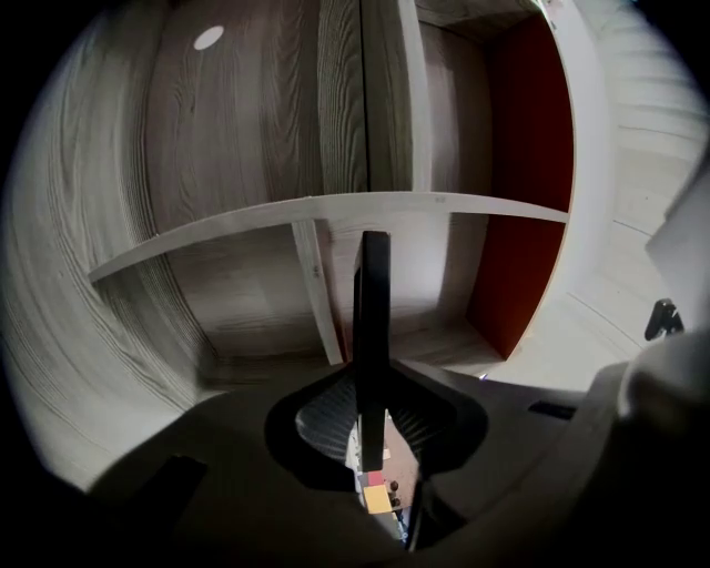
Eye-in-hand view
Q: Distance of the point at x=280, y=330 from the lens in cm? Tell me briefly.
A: The point at x=280, y=330 appears at a camera distance of 27.2 cm.
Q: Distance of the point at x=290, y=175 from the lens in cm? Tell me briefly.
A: The point at x=290, y=175 appears at a camera distance of 17.6 cm.
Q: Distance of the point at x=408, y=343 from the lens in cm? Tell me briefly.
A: The point at x=408, y=343 appears at a camera distance of 30.3 cm.
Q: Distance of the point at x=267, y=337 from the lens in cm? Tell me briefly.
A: The point at x=267, y=337 appears at a camera distance of 27.6 cm.
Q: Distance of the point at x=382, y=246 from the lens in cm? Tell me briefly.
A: The point at x=382, y=246 appears at a camera distance of 9.8 cm.
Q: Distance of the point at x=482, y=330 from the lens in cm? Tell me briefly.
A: The point at x=482, y=330 appears at a camera distance of 30.2 cm.
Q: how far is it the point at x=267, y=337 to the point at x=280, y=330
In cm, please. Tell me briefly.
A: The point at x=267, y=337 and the point at x=280, y=330 sit about 3.4 cm from each other.
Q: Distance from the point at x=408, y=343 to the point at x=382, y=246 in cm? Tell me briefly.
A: A string stretched from the point at x=382, y=246 to the point at x=408, y=343 would measure 26.2 cm.
